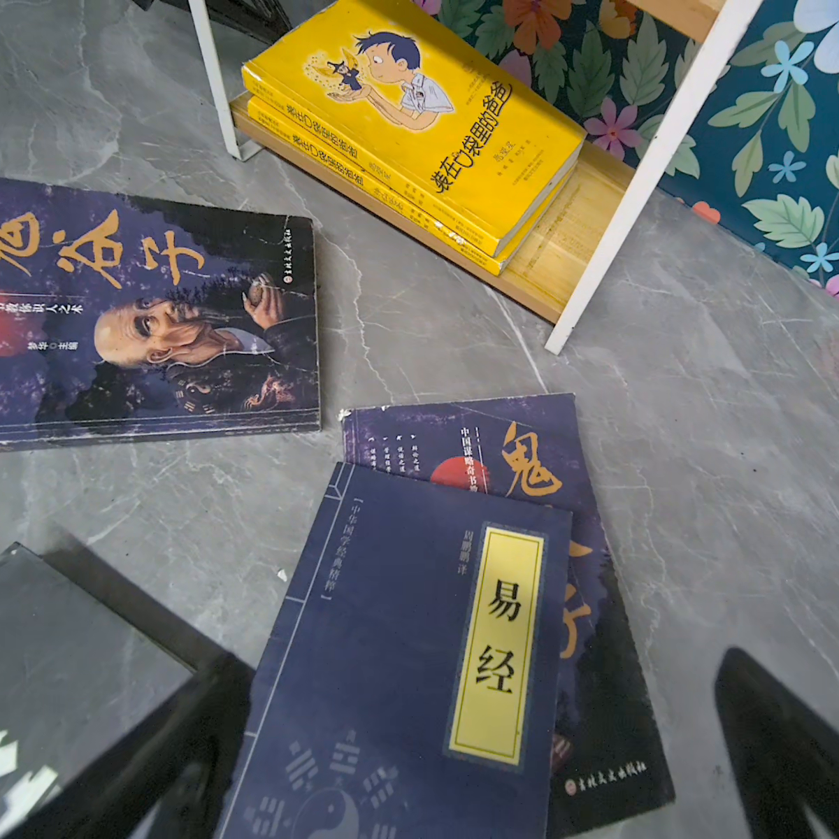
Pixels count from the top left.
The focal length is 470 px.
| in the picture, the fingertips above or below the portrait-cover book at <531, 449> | below |
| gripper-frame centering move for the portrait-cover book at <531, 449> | 4 cm right, then 7 cm down |
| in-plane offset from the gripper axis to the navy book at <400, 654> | 3 cm left, then 10 cm down |
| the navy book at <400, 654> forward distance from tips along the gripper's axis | 8 cm |
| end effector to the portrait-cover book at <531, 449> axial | 19 cm |
